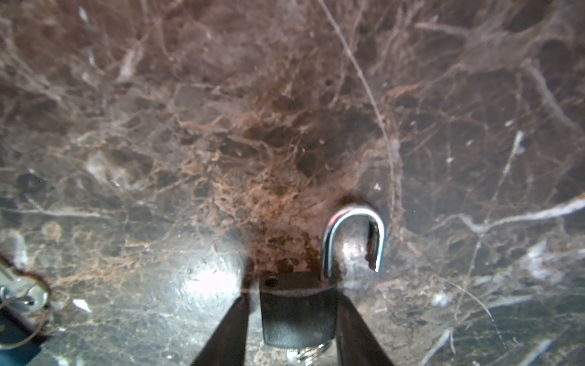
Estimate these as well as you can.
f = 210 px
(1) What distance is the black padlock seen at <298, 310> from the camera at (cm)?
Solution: About 8.2cm
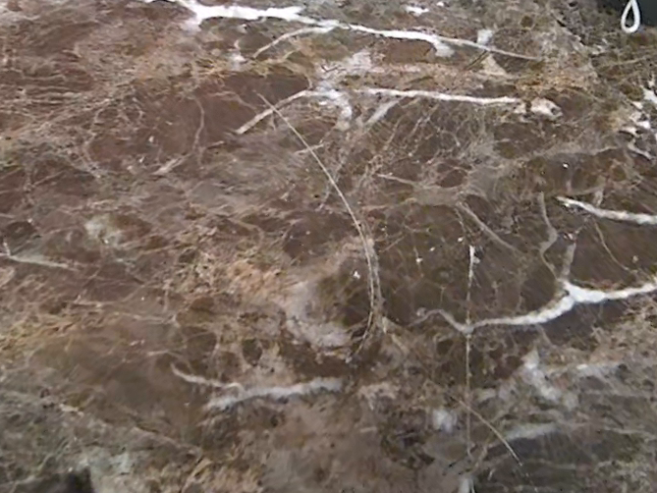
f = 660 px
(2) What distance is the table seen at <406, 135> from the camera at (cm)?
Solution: About 32.0cm
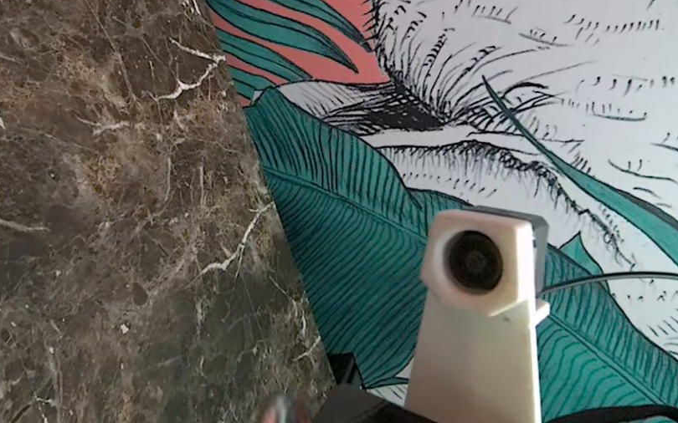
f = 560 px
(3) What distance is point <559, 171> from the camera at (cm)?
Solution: About 68.1cm
